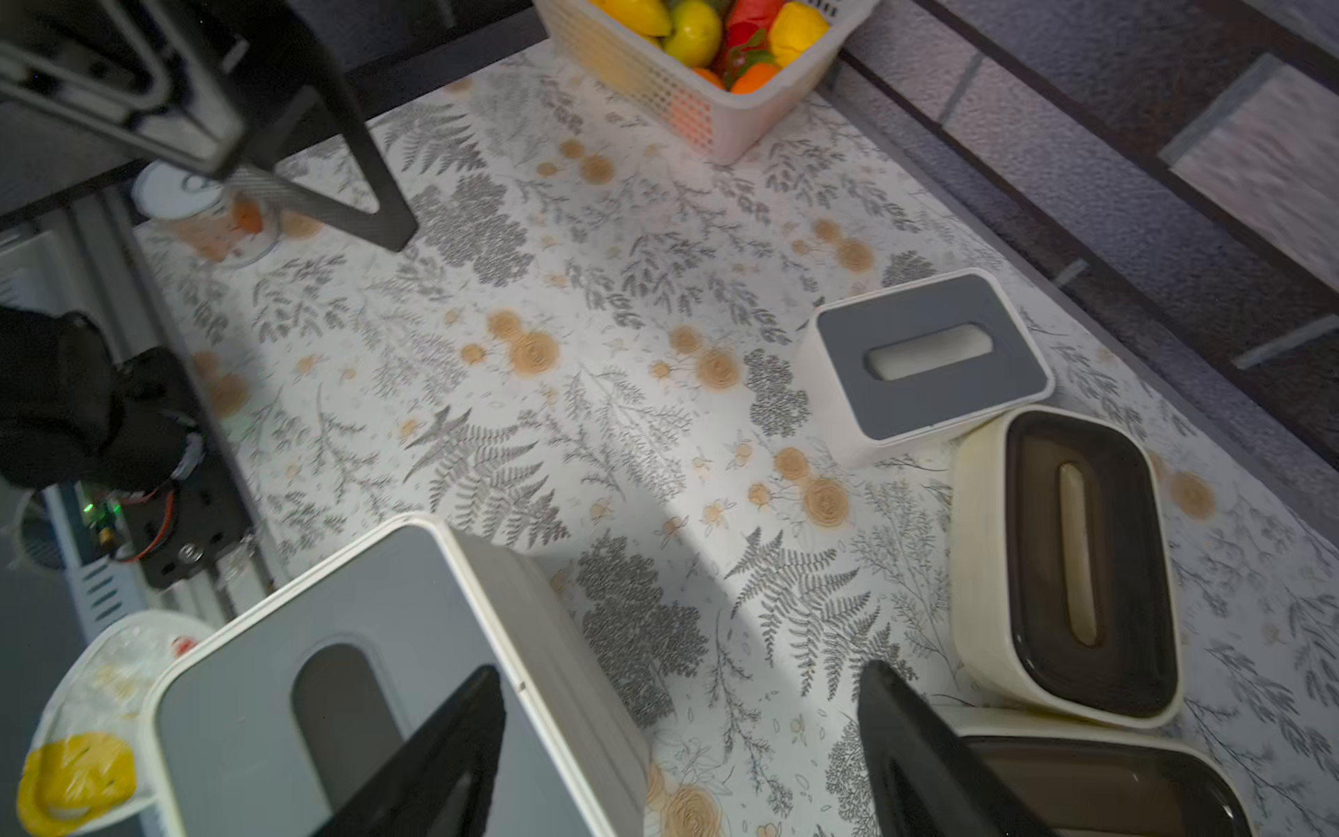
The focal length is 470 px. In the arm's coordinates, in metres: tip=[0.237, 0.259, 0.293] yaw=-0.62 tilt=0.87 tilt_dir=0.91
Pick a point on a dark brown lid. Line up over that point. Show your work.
Dark brown lid: pixel (1090, 597)
Going straight down, the gripper lands at: (660, 653)
Error right in the picture ≈ 0.291 m
Error up in the picture ≈ 0.035 m
Picture right, in the arm's axes = (cos(yaw), sin(yaw)) = (cos(-0.62), sin(-0.62)) = (0.814, -0.581)
Picture up, in the arm's axes = (-sin(yaw), cos(yaw)) = (0.581, 0.814)
Move = error right * picture right + error up * picture up = 0.291 * (0.814, -0.581) + 0.035 * (0.581, 0.814) = (0.257, -0.141) m
Target = tip + move = (0.237, 0.259) + (0.257, -0.141) = (0.494, 0.118) m
Length of the move = sqrt(0.257^2 + (-0.141)^2) = 0.293 m
Lined up to begin with (within 0.02 m)? 0.293 >= 0.02, so no
